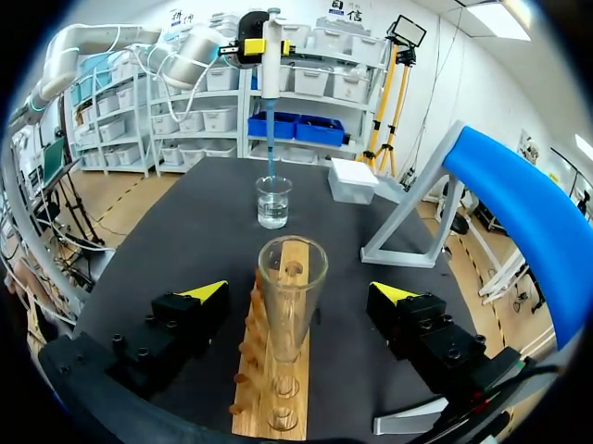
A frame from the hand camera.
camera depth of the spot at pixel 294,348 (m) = 0.10
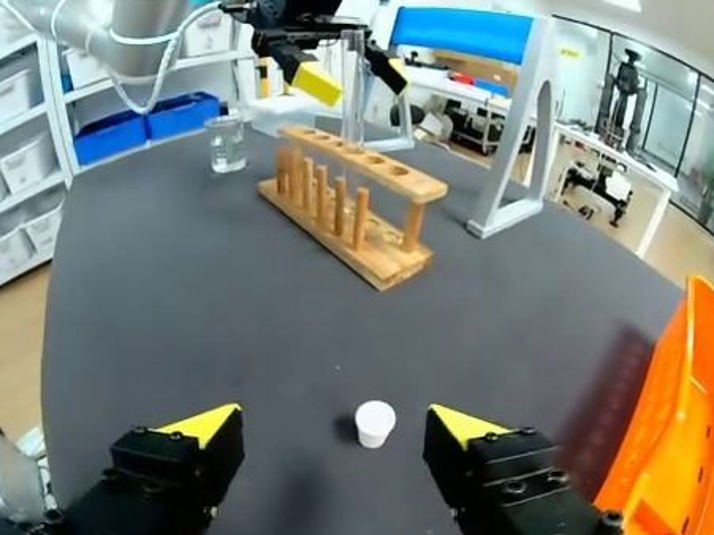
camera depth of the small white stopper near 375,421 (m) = 0.17
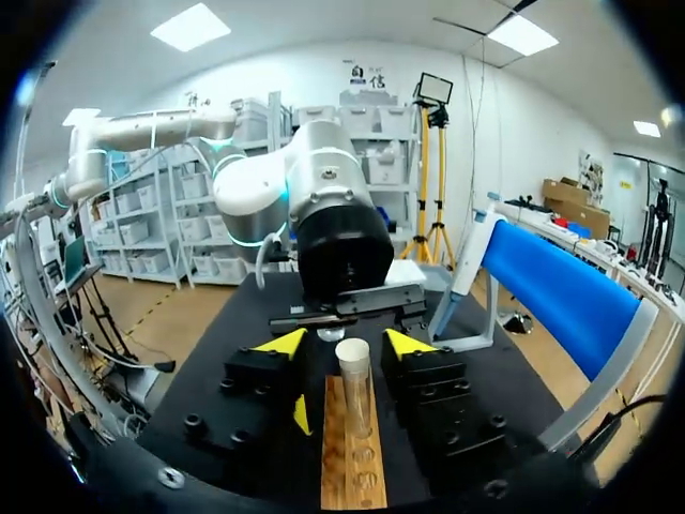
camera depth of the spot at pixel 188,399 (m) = 0.25
